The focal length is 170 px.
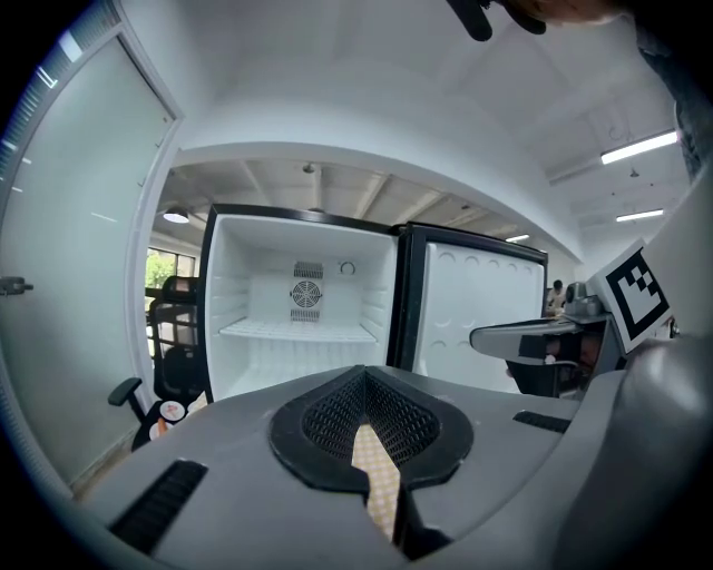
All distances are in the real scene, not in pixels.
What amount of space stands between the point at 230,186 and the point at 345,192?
2018mm

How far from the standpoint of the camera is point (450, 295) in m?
0.308

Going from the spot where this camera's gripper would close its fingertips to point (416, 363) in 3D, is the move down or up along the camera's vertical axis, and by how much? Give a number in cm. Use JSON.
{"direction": "down", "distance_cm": 9.6}

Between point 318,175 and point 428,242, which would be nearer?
point 428,242

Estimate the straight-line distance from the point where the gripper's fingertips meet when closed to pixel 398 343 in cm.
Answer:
22.1

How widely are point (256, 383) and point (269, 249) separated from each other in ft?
1.252

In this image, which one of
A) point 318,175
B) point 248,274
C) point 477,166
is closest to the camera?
point 248,274

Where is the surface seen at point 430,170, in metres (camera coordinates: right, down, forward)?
(0.569, -0.959, 1.193)

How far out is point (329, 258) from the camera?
0.512 metres

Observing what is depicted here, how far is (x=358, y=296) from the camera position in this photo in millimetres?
537

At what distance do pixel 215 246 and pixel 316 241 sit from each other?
0.706 ft

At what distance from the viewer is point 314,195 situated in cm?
272.7

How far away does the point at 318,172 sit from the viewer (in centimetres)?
229.2

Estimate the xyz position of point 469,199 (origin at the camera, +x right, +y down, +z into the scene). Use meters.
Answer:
(1.111, -0.892, 1.468)

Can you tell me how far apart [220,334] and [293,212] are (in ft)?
0.976

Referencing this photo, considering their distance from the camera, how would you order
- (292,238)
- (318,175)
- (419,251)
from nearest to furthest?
(419,251) → (292,238) → (318,175)

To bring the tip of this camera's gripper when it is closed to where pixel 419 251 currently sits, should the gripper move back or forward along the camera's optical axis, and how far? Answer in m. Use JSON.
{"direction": "forward", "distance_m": 0.190}

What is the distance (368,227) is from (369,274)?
0.170 m

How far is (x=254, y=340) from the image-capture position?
45.3 cm

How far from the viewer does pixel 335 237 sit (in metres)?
0.359

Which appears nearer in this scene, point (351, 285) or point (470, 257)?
point (470, 257)

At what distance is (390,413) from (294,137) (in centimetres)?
151.8

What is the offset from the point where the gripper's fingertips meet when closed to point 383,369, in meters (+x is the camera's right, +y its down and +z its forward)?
(0.006, 0.000, -0.009)

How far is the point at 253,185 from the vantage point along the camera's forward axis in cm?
220.1

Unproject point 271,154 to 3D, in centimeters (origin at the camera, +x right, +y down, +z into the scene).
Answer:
(-69.1, -100.2, 99.9)

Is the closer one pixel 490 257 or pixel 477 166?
pixel 490 257

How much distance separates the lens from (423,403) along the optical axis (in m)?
0.064
